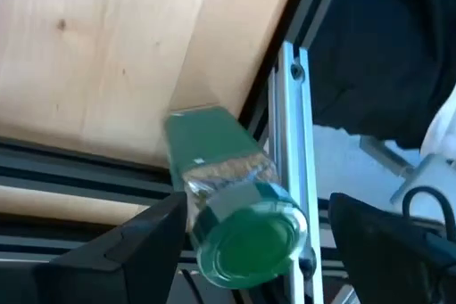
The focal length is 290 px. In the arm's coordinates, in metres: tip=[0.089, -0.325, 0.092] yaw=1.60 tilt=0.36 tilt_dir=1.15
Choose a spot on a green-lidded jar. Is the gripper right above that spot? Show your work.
Green-lidded jar: at (234, 212)
Where the gripper would land: (249, 204)
Error right in the picture ≈ -0.009 m
Error up in the picture ≈ 0.003 m
Picture right, in the arm's axes = (cos(yaw), sin(yaw)) = (cos(1.60), sin(1.60)) = (-0.029, 1.000)
Picture up, in the arm's axes = (-sin(yaw), cos(yaw)) = (-1.000, -0.029)
Move = error right × picture right + error up × picture up = -0.009 × (-0.029, 1.000) + 0.003 × (-1.000, -0.029) = (-0.003, -0.009) m
Goal = tip + move = (0.089, -0.325) + (-0.003, -0.009) = (0.086, -0.334) m
Length of the move = √((-0.003)² + (-0.009)²) = 0.009 m
Lined up (within 0.02 m)? 0.009 < 0.02, so yes
